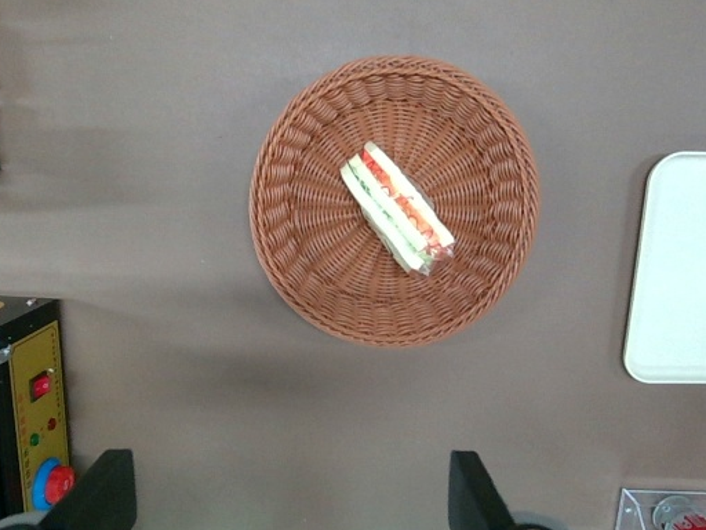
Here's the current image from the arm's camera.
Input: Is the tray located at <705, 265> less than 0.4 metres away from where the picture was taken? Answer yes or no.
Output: no
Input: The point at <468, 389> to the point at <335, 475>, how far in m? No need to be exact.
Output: approximately 0.20 metres
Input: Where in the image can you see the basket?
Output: <305, 238>
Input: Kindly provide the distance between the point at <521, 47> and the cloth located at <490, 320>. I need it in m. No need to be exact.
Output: This photo doesn't show any cloth.
